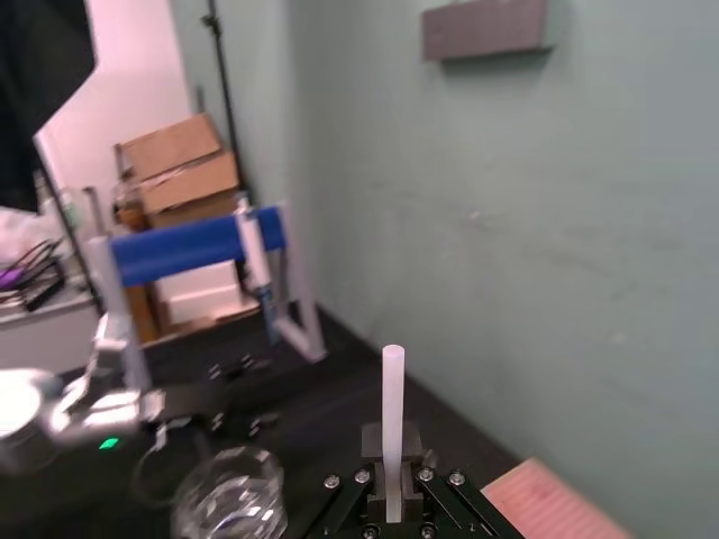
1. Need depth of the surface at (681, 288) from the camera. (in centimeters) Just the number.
60.3
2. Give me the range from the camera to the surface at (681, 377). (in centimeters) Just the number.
63.5
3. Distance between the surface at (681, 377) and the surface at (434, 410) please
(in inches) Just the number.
14.2
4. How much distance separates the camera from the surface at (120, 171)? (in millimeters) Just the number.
1834
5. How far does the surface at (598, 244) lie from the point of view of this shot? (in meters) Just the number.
0.687
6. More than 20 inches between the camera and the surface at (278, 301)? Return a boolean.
true
